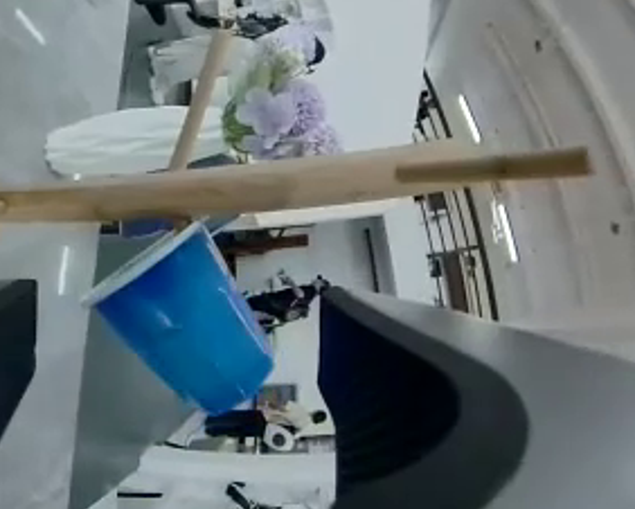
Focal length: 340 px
**Question:** Is pixel [300, 323] at less than 100 in from the camera?
**Answer:** no

**Question:** Is the peg at pixel [264, 190] at less than 3.7 in from the camera?
**Answer:** no

**Question:** Is pixel [415, 39] at less than 220 in from the camera?
**Answer:** yes

**Question:** Is pixel [174, 124] at less than 6 in from the camera?
**Answer:** no

**Question:** Is pixel [275, 73] at less than 5.1 in from the camera?
**Answer:** no

